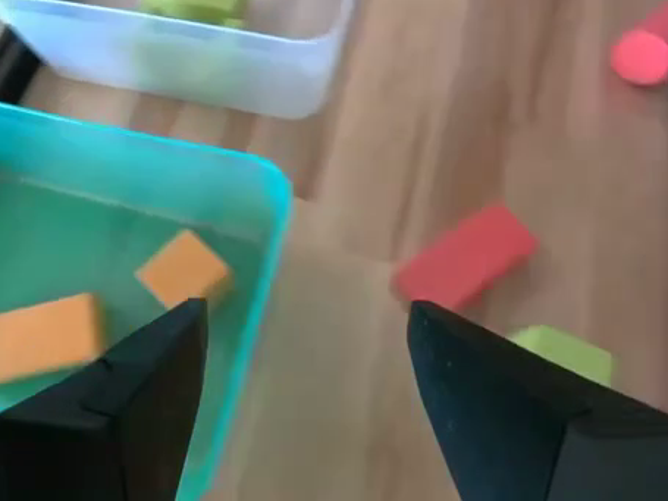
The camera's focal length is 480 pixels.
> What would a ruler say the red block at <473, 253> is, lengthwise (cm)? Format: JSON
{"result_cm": 6.3}
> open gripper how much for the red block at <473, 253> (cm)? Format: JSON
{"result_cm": 3.0}
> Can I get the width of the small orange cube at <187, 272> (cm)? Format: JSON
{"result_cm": 3.4}
